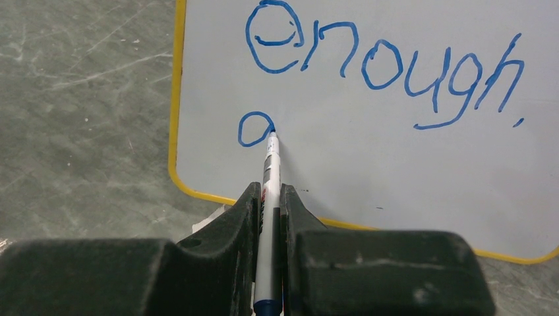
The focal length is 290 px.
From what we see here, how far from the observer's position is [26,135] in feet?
0.817

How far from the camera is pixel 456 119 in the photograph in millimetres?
199

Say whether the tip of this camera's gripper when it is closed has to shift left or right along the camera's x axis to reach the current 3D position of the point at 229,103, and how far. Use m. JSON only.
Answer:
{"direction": "left", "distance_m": 0.033}

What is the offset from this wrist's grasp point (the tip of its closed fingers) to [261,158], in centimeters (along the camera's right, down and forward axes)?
(-1.2, -1.8, 7.0)

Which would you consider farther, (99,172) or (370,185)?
(99,172)

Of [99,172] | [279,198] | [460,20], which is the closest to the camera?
[279,198]

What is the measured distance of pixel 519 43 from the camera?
6.84 inches

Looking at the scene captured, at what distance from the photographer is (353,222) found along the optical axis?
0.246 m

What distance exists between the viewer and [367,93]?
0.631 ft

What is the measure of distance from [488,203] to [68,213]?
0.344 meters

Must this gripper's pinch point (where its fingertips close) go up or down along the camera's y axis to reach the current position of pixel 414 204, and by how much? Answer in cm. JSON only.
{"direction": "down", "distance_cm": 2.0}

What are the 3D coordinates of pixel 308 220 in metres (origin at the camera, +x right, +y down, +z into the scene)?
(0.008, 0.021, 0.095)

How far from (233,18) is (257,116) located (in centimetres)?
6.4

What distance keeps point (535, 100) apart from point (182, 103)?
24.0 cm

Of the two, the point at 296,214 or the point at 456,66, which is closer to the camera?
the point at 296,214

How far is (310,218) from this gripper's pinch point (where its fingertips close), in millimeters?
54

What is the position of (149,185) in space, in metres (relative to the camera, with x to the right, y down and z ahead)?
(-0.120, 0.026, 0.253)

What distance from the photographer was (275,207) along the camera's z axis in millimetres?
130

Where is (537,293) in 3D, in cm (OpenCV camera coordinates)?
(25.6, 13.8, 28.6)

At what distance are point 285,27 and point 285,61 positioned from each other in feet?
0.066

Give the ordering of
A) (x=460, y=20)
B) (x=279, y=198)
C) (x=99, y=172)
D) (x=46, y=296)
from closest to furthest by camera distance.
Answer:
(x=46, y=296)
(x=279, y=198)
(x=460, y=20)
(x=99, y=172)

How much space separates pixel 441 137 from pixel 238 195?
16.1cm

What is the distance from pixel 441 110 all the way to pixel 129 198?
0.257 m

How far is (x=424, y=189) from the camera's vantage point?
0.746 feet

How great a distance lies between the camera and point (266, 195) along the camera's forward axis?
0.455ft

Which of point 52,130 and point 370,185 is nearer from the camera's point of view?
point 370,185

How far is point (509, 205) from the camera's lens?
9.11 inches
